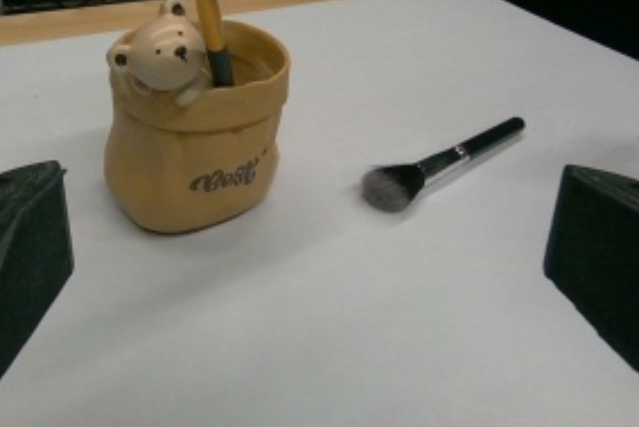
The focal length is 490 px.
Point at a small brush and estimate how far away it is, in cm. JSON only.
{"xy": [208, 5], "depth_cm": 14.7}
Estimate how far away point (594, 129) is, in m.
0.366
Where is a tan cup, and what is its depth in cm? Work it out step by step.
Location: (190, 159)
Opposite edges: (114, 120), (277, 132)
Span in the image = sqrt((277 - 114)^2 + (132 - 120)^2) = 163 px
Real span: about 7.2 cm
Distance = focal length * real span / span in the image = 490 * 7.2 / 163 = 21.6 cm
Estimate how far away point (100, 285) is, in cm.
20.5
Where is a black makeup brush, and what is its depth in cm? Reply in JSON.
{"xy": [394, 184], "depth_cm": 25.6}
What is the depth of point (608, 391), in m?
0.196
